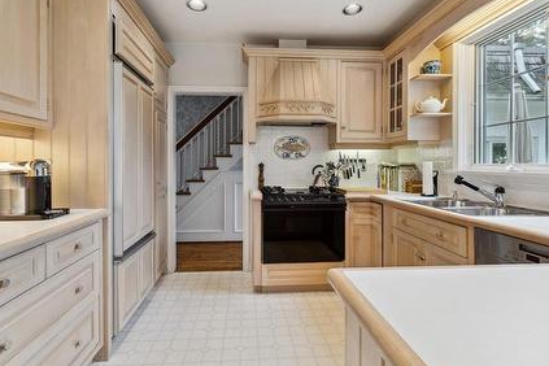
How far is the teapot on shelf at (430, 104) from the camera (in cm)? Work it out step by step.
Edge pixels: (414, 104), (446, 106)
Physical size ≈ 27.8 cm
Apparent size = √((446 - 414)² + (106 - 104)²) = 32 px
Focal length ≈ 300 px
Distance from the camera = focal length × physical size / apparent size = 300 × 27.8 / 32 = 260.6 cm
